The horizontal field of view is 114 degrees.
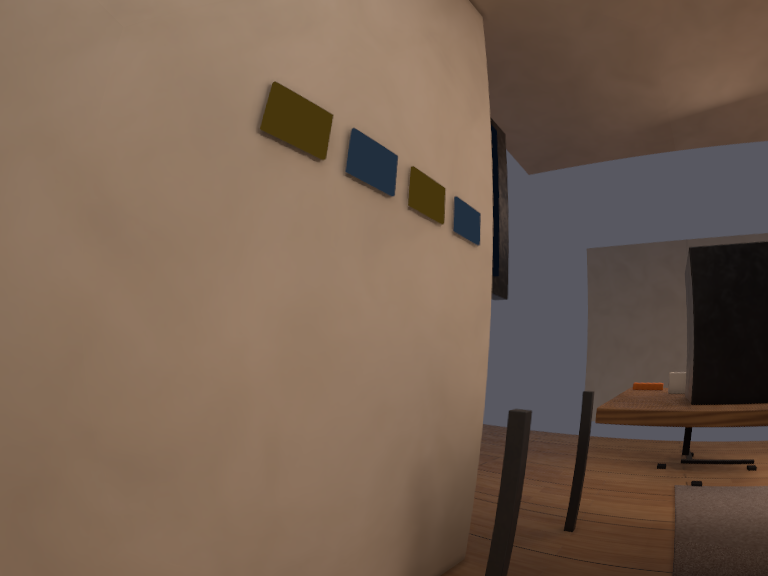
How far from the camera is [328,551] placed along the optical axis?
79.5 centimetres

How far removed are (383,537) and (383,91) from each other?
1303 millimetres

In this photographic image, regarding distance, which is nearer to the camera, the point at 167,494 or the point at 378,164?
the point at 167,494

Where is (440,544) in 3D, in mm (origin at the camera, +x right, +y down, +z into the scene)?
(202, 917, 1161)

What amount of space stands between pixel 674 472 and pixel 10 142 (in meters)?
3.73

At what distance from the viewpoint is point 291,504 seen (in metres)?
0.74

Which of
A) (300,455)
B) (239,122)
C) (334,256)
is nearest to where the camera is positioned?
(239,122)

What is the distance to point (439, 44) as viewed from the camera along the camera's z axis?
4.395 feet

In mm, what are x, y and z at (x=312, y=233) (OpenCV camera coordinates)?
(-157, -120, 835)

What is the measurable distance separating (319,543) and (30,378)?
0.72 m

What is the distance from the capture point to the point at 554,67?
206.0 centimetres

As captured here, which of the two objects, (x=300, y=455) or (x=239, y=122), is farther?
(x=300, y=455)

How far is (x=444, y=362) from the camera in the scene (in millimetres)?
1205

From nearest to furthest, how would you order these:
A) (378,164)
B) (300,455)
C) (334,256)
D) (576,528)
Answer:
(300,455) < (334,256) < (378,164) < (576,528)

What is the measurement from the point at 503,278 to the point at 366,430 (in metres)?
1.02

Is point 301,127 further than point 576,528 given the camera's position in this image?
No

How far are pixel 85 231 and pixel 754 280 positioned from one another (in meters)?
1.44

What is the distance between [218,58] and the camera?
65.2cm

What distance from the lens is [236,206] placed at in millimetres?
694

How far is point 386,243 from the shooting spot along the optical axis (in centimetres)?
102.1

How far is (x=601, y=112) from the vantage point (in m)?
2.40

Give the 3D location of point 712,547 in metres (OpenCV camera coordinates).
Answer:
(1.446, 1.142, 0.974)

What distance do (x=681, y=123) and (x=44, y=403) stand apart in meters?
3.70
